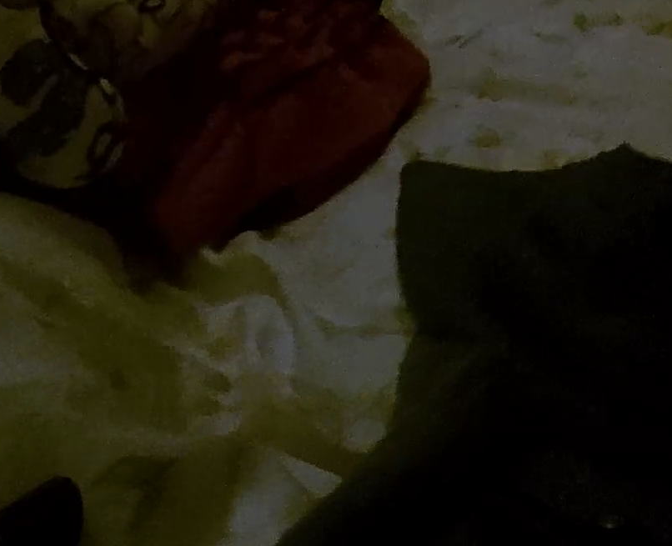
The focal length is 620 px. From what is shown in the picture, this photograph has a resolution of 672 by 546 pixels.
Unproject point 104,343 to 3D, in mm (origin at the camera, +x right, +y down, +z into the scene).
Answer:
(-99, 29, 252)

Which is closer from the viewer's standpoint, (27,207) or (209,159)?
(27,207)

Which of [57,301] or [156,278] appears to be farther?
[156,278]

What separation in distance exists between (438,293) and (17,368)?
190mm

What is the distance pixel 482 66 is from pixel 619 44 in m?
0.14

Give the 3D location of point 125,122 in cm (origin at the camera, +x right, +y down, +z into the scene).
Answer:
(-12.4, -9.2, 34.7)

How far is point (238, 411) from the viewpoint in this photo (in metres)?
0.29

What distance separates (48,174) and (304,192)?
0.583 feet

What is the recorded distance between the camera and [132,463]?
6.18 inches

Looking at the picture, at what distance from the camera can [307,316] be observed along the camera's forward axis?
0.34m

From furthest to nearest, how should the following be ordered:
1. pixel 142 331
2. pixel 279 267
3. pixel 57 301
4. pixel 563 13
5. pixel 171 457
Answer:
pixel 563 13, pixel 279 267, pixel 142 331, pixel 57 301, pixel 171 457

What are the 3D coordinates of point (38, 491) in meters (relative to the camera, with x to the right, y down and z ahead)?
(-0.058, 0.042, 0.105)

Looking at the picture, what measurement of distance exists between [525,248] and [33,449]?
0.23 meters

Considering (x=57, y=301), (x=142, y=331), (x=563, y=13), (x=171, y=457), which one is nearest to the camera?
(x=171, y=457)

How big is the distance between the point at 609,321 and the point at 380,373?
0.11 meters

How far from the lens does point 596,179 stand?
34.7 centimetres

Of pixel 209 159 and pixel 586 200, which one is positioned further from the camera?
pixel 209 159

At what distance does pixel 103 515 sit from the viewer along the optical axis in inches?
5.24

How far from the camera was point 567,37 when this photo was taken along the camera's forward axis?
0.55m

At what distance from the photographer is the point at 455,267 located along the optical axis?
0.949ft

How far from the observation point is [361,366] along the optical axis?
0.30 m

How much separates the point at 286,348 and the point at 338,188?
6.15 inches

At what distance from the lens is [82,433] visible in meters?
0.15
